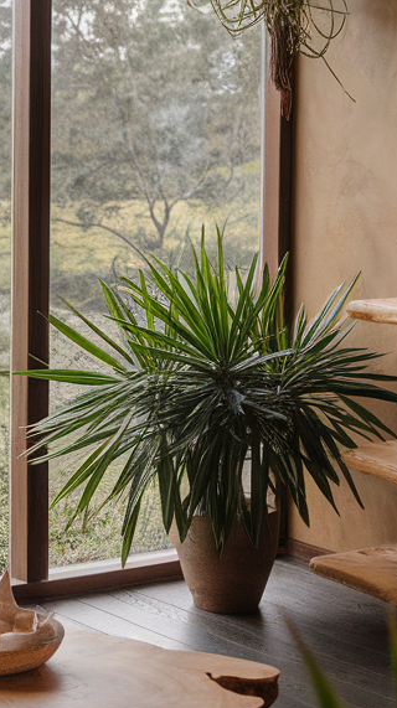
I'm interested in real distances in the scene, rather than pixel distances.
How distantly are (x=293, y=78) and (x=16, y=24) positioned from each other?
1.05m

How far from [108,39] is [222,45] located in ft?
1.53

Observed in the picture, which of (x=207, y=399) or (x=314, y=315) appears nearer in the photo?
(x=207, y=399)

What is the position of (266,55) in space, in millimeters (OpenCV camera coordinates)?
(232, -1019, 4751)

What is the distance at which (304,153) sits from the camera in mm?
4775

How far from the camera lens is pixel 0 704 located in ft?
8.96

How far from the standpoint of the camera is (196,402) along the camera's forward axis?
156 inches

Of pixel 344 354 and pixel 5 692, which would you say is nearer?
pixel 5 692

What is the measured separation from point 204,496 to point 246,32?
5.43ft

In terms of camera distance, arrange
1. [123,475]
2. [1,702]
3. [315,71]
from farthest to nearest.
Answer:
[315,71]
[123,475]
[1,702]

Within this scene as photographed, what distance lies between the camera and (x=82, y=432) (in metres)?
4.39

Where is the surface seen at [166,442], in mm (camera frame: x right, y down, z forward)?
(-88, 240, 3880)

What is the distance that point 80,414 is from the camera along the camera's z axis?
397 cm

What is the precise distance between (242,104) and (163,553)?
1.52m

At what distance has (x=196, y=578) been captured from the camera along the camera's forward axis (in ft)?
13.8

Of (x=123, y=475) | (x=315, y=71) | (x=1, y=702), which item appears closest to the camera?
(x=1, y=702)

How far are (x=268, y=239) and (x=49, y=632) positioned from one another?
2233 mm

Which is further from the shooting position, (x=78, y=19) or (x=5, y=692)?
(x=78, y=19)

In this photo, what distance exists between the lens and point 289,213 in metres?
4.85

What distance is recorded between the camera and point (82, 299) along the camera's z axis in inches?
172

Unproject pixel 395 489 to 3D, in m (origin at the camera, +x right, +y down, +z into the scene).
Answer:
(0.62, 0.42, 4.52)

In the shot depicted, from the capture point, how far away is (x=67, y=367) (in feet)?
14.3

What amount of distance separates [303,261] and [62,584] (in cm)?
137
